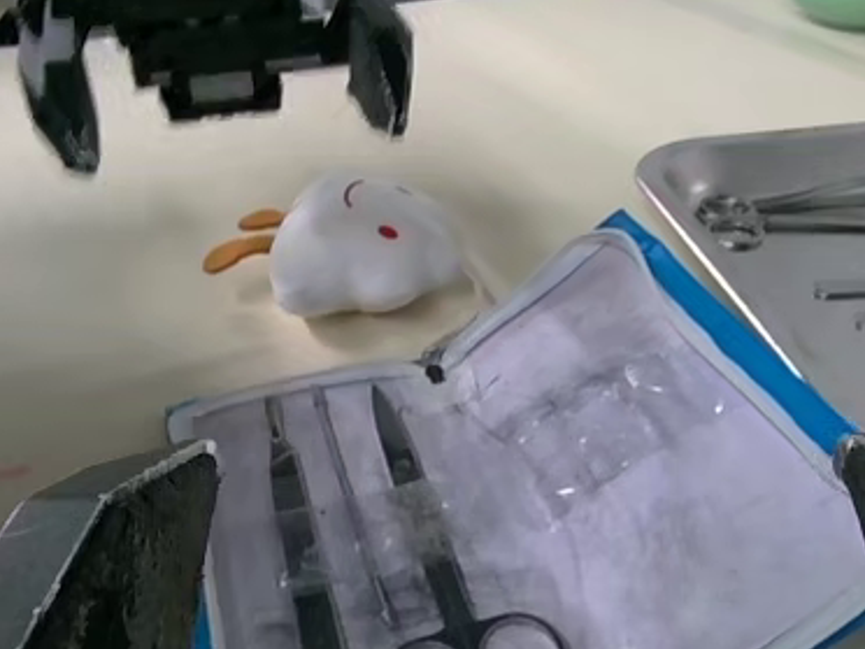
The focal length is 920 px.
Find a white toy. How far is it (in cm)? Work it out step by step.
Location: (366, 243)
Edge pixels: (211, 250), (453, 240)
Size in pixels = √((453 - 211)² + (250 - 240)²) = 242 px
Real size ≈ 9.6 cm
Depth = focal length × real size / size in pixels = 920 × 9.6 / 242 = 36.5 cm
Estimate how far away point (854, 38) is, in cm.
64.0
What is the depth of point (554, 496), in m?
0.247
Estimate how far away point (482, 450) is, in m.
0.263
